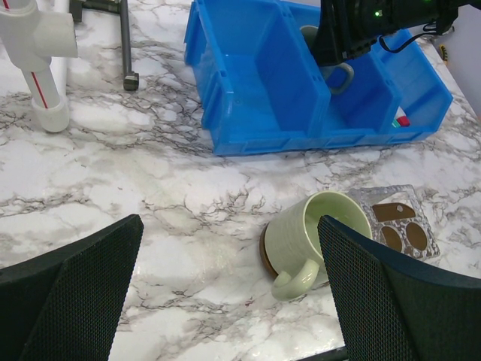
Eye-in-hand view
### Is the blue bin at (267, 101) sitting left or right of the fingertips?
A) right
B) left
A

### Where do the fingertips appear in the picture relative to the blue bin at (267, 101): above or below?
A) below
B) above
A

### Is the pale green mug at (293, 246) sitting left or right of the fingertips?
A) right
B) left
A

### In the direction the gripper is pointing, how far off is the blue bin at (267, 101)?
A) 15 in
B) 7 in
A

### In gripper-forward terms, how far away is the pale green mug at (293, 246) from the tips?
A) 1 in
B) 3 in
B

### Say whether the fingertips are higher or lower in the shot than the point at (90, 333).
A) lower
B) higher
B

